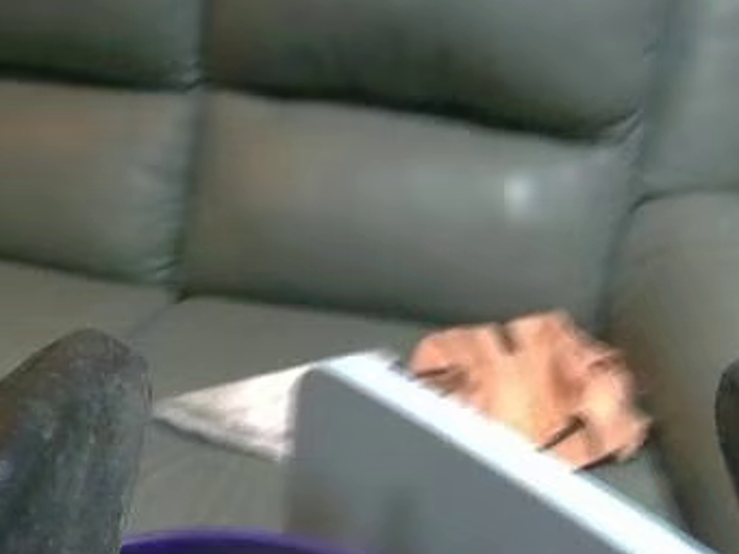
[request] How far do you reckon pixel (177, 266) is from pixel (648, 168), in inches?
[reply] Roughly 21.5 inches.
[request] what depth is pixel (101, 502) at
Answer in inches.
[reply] Roughly 3.3 inches.
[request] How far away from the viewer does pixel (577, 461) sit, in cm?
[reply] Roughly 76.4 centimeters.
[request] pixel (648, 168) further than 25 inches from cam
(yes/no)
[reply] Yes.
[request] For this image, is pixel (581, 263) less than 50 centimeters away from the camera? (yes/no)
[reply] No.
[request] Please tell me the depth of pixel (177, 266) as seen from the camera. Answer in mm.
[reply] Roughly 1016 millimeters.
